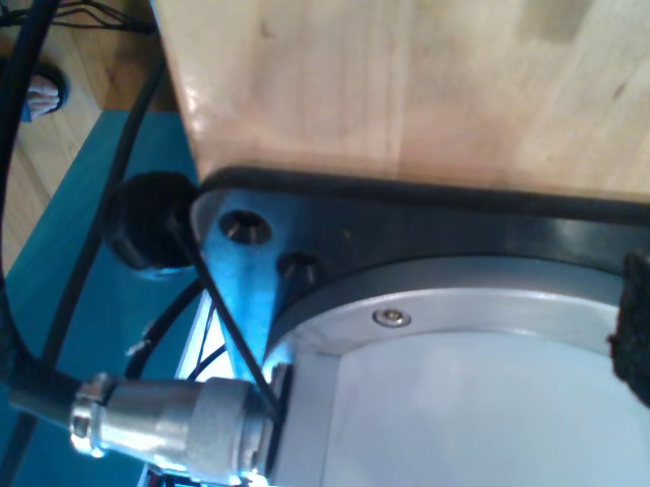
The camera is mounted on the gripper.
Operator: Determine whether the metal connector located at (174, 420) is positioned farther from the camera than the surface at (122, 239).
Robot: yep
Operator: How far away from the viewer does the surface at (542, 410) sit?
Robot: 12.1 cm
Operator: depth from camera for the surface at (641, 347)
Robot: 12.1 cm
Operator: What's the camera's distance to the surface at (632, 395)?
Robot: 12.9 cm
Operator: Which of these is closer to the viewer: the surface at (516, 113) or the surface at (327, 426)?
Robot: the surface at (516, 113)
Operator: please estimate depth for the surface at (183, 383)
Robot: 15.9 cm
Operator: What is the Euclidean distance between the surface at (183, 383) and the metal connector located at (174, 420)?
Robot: 1.2 cm
